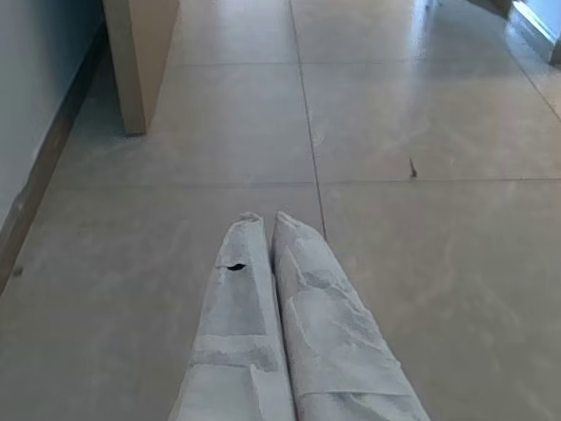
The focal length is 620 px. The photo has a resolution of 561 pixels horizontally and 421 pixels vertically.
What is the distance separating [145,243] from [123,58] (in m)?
0.46

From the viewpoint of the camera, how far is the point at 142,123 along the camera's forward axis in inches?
59.08

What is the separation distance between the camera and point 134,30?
1395 millimetres

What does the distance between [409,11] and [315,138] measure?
90.1cm

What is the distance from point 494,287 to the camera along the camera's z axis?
3.694 ft

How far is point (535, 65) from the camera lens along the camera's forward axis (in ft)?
6.10

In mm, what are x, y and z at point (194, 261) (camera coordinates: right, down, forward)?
(-165, 96, 1157)

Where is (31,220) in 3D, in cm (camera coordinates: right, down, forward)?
(-51.7, 2.0, 124.2)

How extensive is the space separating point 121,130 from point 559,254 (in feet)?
3.32

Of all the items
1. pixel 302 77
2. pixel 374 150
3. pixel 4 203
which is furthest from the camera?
pixel 302 77

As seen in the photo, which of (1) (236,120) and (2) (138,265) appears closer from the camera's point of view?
(2) (138,265)

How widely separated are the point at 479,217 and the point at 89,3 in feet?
4.12

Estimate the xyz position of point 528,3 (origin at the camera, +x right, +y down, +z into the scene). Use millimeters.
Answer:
(737, -620, 2028)

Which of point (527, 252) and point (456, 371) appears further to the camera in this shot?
point (527, 252)

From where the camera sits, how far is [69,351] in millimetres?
968

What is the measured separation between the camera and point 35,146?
131.4 cm

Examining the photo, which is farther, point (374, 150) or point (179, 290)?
point (374, 150)

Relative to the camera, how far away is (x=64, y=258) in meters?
1.15

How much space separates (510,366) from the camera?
983mm

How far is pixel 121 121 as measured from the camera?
5.178 ft

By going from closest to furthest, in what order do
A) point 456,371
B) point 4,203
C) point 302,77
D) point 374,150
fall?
1. point 456,371
2. point 4,203
3. point 374,150
4. point 302,77

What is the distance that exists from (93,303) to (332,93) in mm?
929

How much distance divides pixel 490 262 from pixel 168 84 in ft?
3.31
